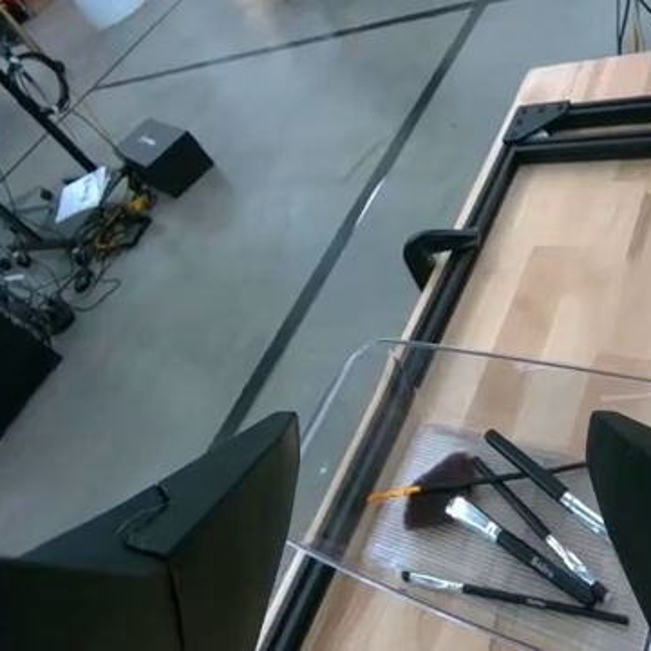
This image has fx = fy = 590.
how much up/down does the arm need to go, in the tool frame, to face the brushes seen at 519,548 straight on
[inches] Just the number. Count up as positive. -8.4
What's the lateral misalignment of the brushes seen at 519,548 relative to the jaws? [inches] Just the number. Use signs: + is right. +2.9
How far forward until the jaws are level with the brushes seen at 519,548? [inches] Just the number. 8.7
